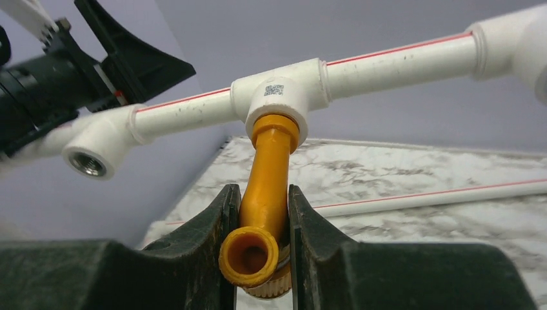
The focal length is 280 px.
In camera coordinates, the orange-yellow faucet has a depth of 10.2 cm.
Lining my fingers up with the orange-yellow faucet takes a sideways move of 0.4 cm to the left.
